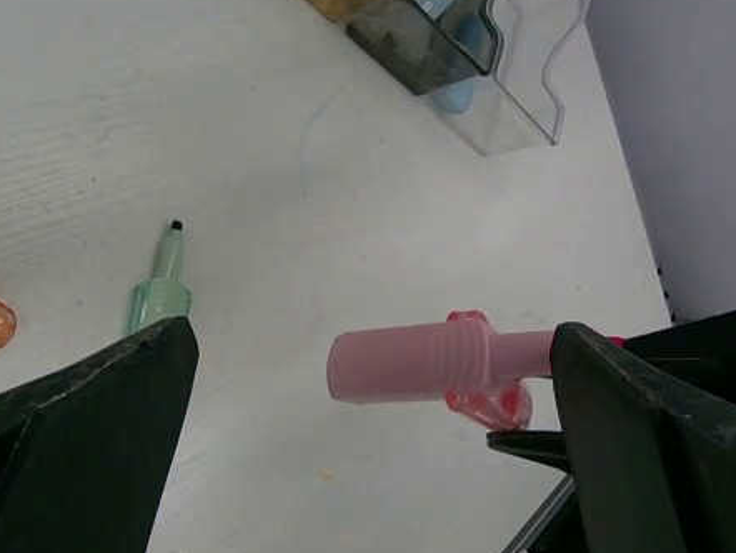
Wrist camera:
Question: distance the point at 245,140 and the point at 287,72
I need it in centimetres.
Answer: 5.5 cm

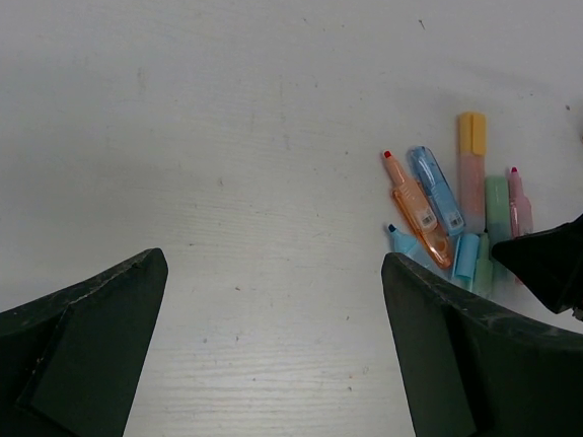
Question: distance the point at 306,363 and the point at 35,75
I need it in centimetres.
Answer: 28.3 cm

